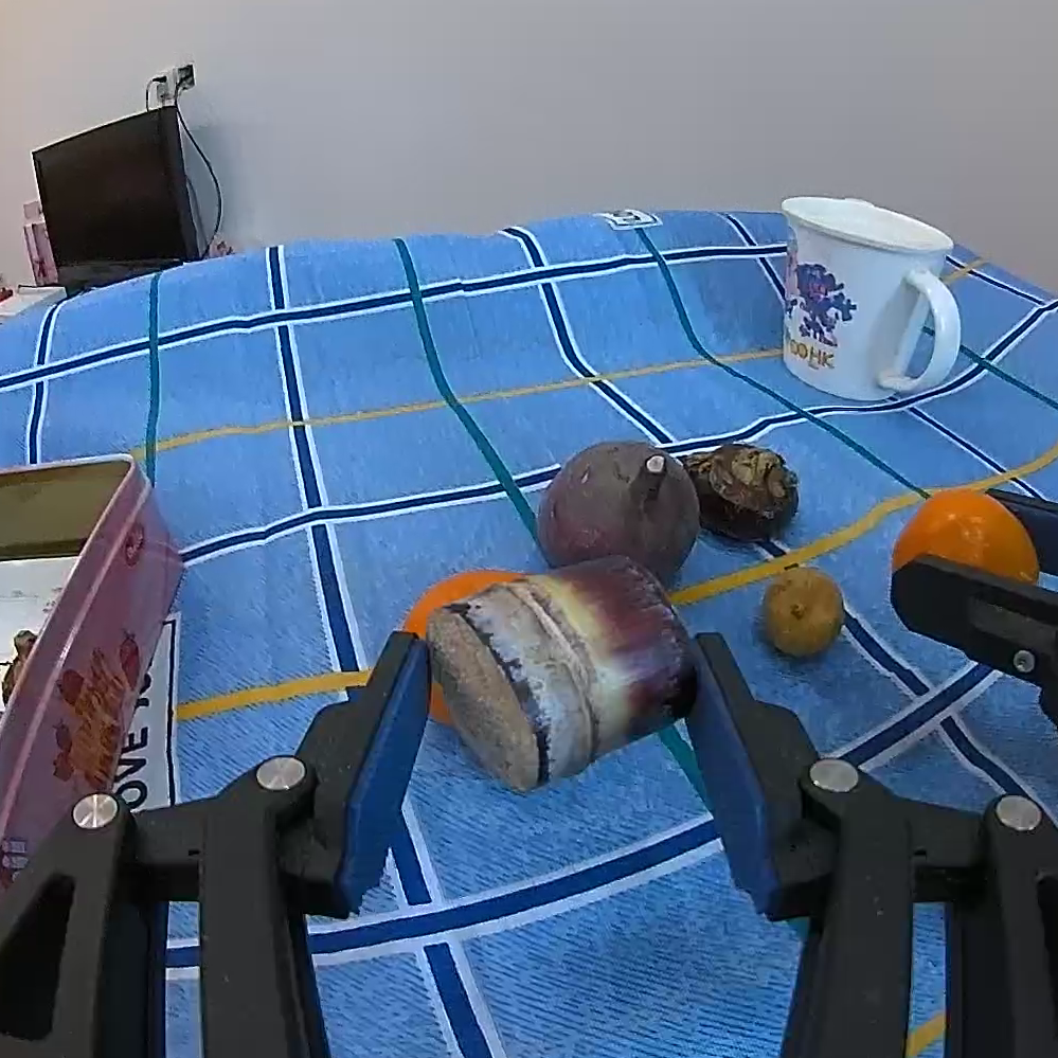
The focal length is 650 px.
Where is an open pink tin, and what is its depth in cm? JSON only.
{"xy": [90, 652], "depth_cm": 14.9}
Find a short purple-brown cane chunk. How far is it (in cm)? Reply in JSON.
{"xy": [567, 684], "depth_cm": 9.6}
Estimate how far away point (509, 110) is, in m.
1.193
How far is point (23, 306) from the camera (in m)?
1.594
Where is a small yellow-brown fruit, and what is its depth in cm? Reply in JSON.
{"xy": [802, 612], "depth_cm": 18.1}
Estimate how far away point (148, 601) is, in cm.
19.0
